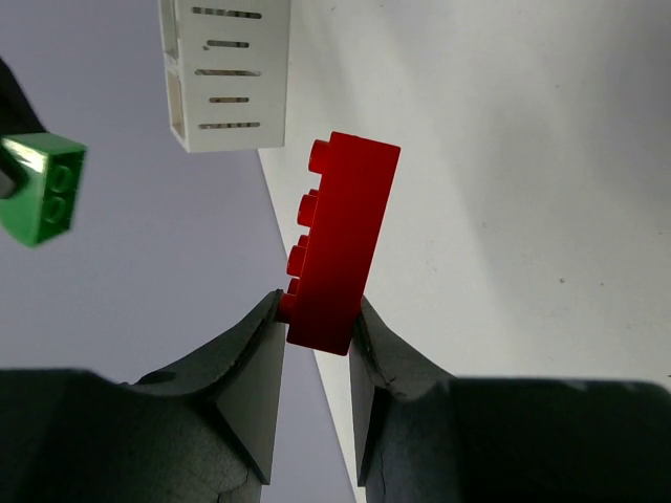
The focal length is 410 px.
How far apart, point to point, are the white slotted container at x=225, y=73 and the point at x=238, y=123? 6 cm
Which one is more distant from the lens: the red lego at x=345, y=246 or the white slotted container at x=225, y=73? the white slotted container
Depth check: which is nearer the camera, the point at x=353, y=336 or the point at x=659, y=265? the point at x=353, y=336
